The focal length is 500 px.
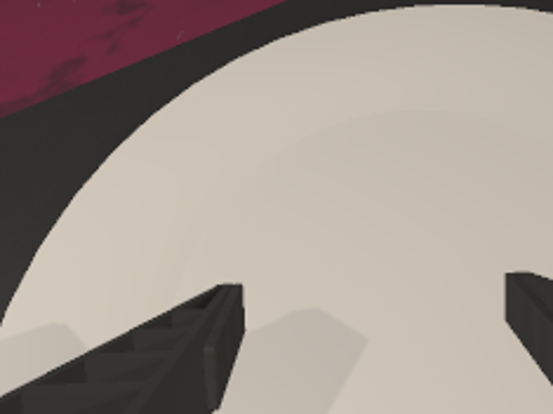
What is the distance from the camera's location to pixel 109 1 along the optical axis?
1.142 ft

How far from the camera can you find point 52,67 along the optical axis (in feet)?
1.043

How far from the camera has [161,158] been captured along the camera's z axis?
0.219 m

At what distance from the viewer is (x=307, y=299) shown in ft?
0.562

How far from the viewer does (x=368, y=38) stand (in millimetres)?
220

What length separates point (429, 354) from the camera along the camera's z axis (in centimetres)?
14.9

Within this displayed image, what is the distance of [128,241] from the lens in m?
0.202

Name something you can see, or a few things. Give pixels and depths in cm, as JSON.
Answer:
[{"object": "plate", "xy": [420, 231], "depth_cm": 17.0}]
